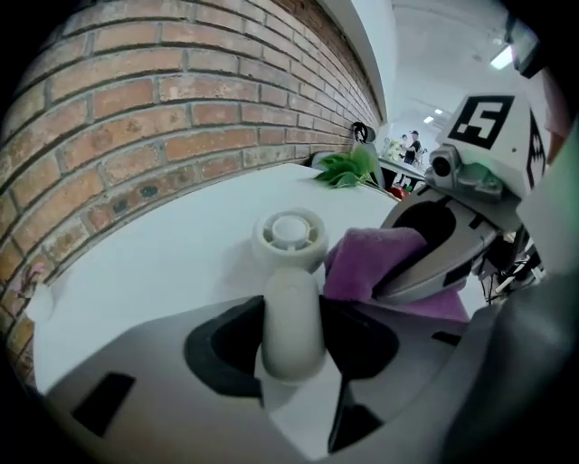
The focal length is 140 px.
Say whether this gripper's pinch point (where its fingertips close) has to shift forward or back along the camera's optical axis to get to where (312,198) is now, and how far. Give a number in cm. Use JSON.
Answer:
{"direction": "forward", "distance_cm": 15.9}

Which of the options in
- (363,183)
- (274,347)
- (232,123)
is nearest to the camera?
(274,347)

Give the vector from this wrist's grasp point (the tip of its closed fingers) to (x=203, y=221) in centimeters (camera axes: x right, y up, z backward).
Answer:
(-14.3, 6.7, -7.6)

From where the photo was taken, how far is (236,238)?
6.57 inches

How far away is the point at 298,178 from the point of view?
13.68 inches

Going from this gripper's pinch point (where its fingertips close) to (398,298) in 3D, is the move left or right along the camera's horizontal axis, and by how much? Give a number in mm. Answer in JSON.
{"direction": "right", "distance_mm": 69}

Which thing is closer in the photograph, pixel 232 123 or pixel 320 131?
pixel 232 123

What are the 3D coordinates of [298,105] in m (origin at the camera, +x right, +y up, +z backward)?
(0.025, 0.432, -0.369)

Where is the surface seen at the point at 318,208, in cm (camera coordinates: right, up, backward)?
(5.0, 3.9, -23.7)

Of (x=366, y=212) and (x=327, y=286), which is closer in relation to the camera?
(x=327, y=286)

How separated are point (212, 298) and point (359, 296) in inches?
4.78

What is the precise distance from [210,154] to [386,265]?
0.354m

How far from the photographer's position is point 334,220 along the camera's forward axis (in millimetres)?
213

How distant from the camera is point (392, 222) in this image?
11.7 cm

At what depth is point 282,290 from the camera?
0.290 ft

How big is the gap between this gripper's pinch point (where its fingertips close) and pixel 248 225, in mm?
121

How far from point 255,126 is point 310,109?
29.3 centimetres

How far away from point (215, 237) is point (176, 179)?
18.0 cm

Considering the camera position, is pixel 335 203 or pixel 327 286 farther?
pixel 335 203

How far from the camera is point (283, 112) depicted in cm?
34.4

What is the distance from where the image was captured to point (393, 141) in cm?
144.1

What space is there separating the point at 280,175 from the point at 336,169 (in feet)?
0.497

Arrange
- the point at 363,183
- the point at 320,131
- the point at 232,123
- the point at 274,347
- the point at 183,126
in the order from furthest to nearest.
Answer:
the point at 320,131 → the point at 363,183 → the point at 232,123 → the point at 183,126 → the point at 274,347

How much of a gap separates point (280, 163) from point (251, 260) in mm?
403

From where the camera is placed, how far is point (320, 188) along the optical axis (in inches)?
12.18

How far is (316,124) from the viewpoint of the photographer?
0.499m

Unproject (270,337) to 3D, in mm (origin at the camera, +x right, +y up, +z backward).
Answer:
(-13, -69, -73)
